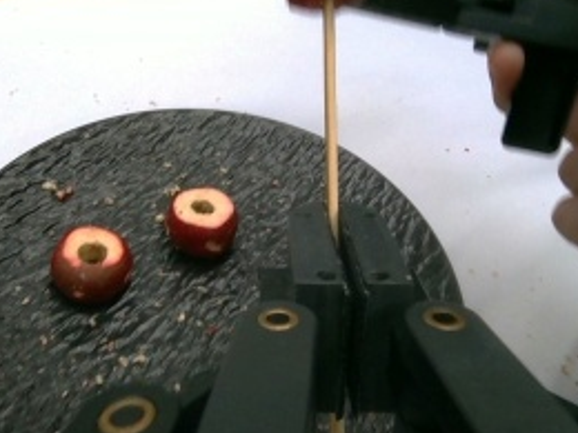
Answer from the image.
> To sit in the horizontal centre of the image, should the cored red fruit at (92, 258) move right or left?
right
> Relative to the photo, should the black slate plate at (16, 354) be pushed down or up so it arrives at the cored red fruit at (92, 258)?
up
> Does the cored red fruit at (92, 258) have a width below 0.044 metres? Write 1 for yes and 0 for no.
1
